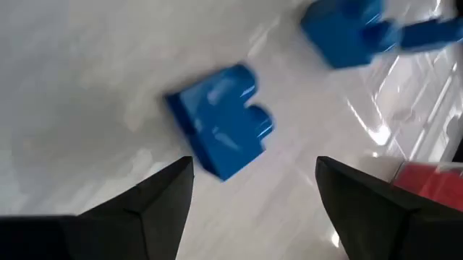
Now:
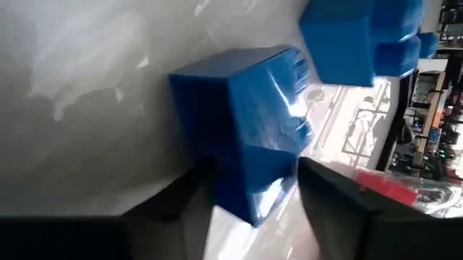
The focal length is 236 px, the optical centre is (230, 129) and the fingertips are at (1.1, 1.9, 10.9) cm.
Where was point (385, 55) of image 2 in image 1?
[369, 38]
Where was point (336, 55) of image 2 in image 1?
[333, 43]
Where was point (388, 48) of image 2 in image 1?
[369, 32]
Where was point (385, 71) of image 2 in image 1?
[372, 49]
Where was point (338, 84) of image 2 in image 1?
[346, 66]
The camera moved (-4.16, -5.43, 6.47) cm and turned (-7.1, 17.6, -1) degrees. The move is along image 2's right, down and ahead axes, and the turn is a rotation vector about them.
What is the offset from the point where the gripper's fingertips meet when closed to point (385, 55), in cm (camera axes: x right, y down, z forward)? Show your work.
In image 1: (369, 38)
Lens distortion: small
With the camera's turn undone = (369, 38) rotated by (7.1, -17.6, 1) degrees = (290, 18)
Parallax in x = 290 − 385 = -95 px
Pixels from centre = 290 − 230 = 60 px
Depth = (focal length × move right − pixels from centre × move ahead) ÷ parallax = (236 × (-4.16) − 60 × 6.47) ÷ (-95) = (-981.76 − 388.2) ÷ (-95) = -1369.96 ÷ (-95) = 14.4 cm
Right of the camera ≈ 9.7 cm
Down from the camera ≈ -4.5 cm
From the fingertips = (right, down, depth) − fingertips = (9.7, -4.5, 14.4) − (1.1, 1.9, 10.9) = (8.6, -6.4, 3.5) cm
Would the fingertips close on that exact spot? no
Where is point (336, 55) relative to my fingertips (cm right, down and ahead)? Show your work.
In image 1: (333, 43)
Lens distortion: small
With the camera's turn undone = (333, 43) rotated by (7.1, -17.6, 1) degrees = (259, 18)
Parallax in x = 259 − 336 = -77 px
Pixels from centre = 259 − 230 = 29 px
Depth = (focal length × move right − pixels from centre × move ahead) ÷ parallax = (236 × (-4.16) − 29 × 6.47) ÷ (-77) = (-981.76 − 187.63) ÷ (-77) = -1169.39 ÷ (-77) = 15.2 cm
Right of the camera = (x − centre x) × depth ÷ focal length = (336 − 230) × 15.2 ÷ 236 = 6.8 cm
Down from the camera = (y − centre y) × depth ÷ focal length = (55 − 129) × 15.2 ÷ 236 = -4.8 cm
From the fingertips = (right, down, depth) − fingertips = (6.8, -4.8, 15.2) − (1.1, 1.9, 10.9) = (5.7, -6.7, 4.3) cm
Would the fingertips close on that exact spot? no
